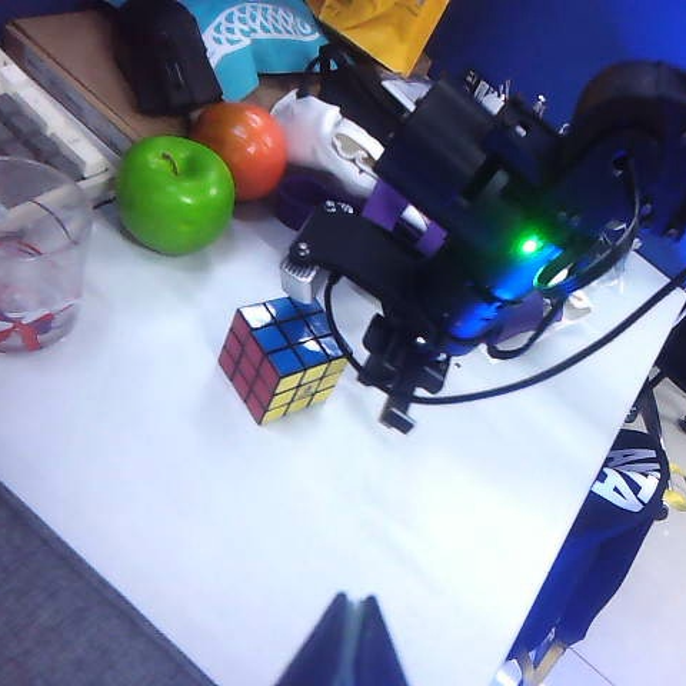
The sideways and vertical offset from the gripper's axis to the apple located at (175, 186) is 15.8 centimetres to the left and 4.0 centimetres down.
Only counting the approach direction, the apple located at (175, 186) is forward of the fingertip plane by 36.9 centimetres.
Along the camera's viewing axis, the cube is 39.6 centimetres out.
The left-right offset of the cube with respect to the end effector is 7.6 centimetres to the left.
